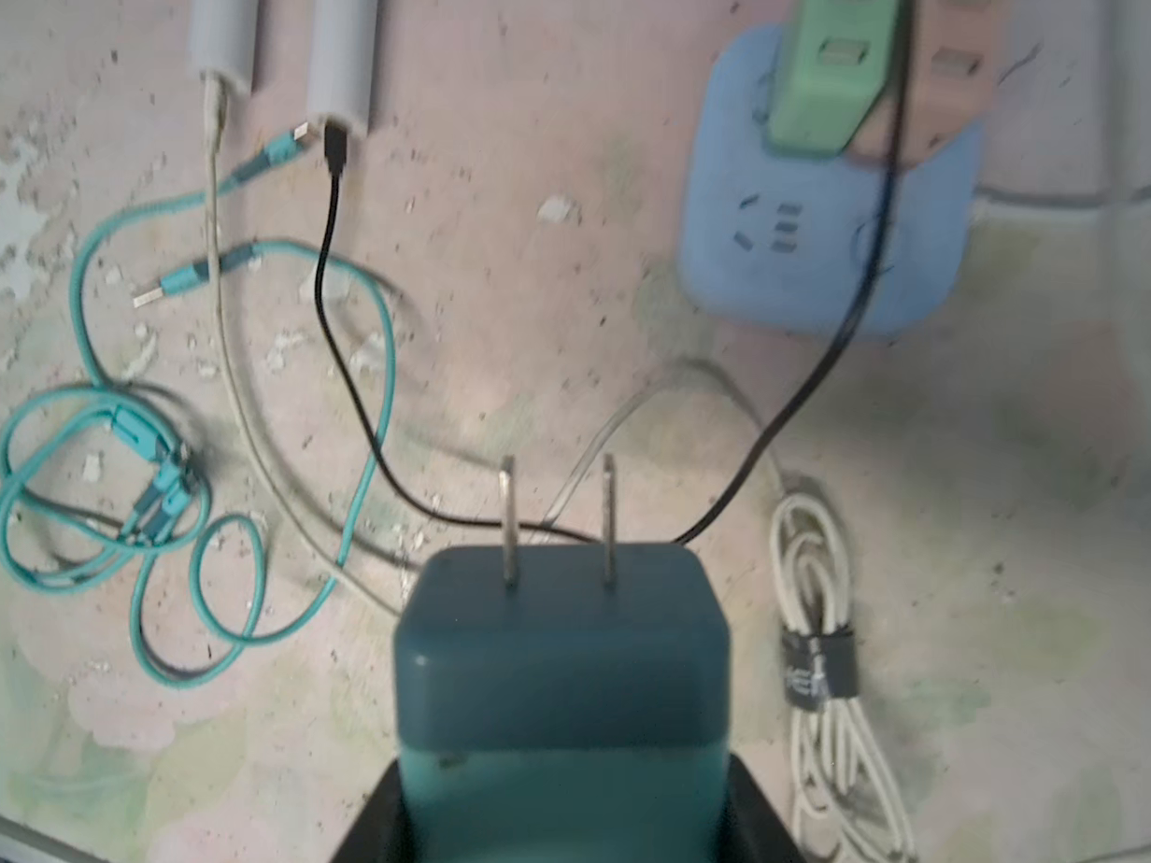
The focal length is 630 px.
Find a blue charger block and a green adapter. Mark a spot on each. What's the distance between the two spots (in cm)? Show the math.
Blue charger block: pixel (558, 679), depth ≈ 7.3 cm
Green adapter: pixel (832, 64), depth ≈ 18.1 cm
Difference in the image plane ≈ 14.7 cm
Depth difference = 18.1 - 7.3 = 10.8 cm
Total distance = √(difference in the image plane² + depth difference²) = √(14.7² + 10.8²) = 18.2 cm
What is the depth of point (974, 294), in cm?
24.6
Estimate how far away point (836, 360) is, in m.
0.24
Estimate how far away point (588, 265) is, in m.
0.26
